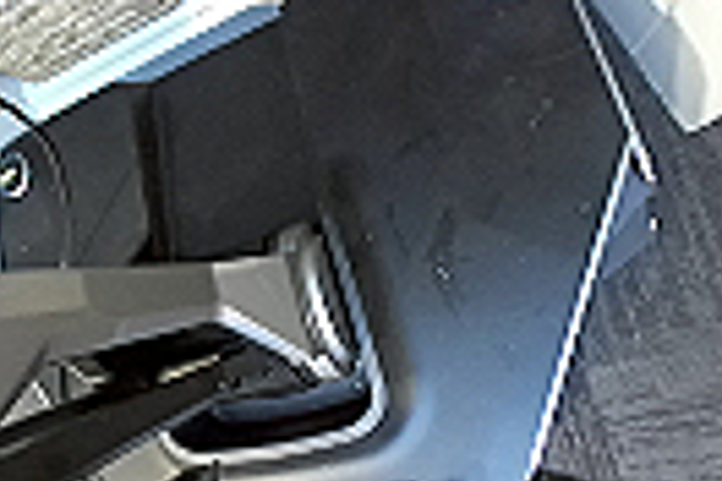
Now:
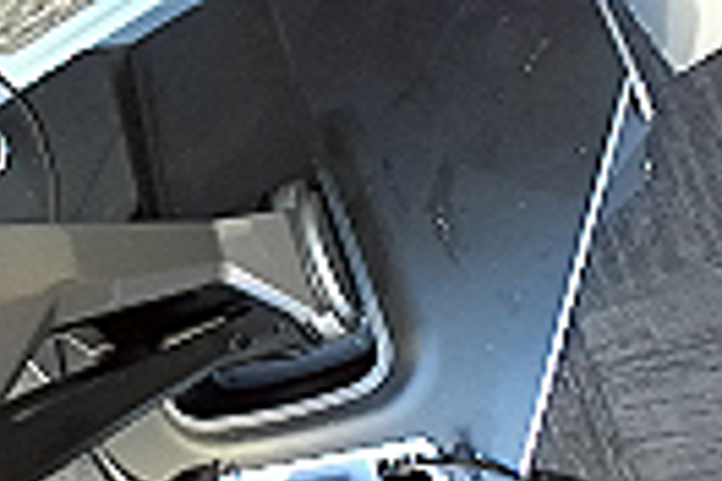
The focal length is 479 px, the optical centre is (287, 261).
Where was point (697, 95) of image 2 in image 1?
[708, 155]
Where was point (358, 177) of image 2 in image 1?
[361, 222]
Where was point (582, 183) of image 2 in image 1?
[582, 240]
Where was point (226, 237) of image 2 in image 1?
[223, 281]
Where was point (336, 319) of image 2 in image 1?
[330, 363]
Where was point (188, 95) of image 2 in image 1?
[204, 132]
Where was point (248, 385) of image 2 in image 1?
[245, 420]
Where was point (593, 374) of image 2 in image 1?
[598, 429]
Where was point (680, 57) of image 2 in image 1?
[691, 117]
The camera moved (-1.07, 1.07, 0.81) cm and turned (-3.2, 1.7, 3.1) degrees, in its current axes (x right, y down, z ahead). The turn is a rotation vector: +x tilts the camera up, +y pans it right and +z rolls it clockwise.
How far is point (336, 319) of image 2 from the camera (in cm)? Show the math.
Match in image 1: (330, 363)
Lens distortion: small
With the camera's turn undone = (330, 363) rotated by (3.2, -1.7, -3.1) degrees = (320, 333)
Shift in x = 320 − 336 = -16 px
Pixels from centre = 320 − 287 = 33 px
Depth = (focal length × move right − pixels from centre × move ahead) ÷ shift = (479 × (-1.07) − 33 × 0.81) ÷ (-16) = (-512.53 − 26.73) ÷ (-16) = -539.26 ÷ (-16) = 33.7 cm
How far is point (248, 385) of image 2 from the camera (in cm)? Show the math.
Match in image 1: (245, 420)
Lens distortion: small
With the camera's turn undone = (245, 420) rotated by (3.2, -1.7, -3.1) degrees = (239, 394)
Shift in x = 239 − 248 = -9 px, too small to triangulate
Depth ≈ 47.1 cm
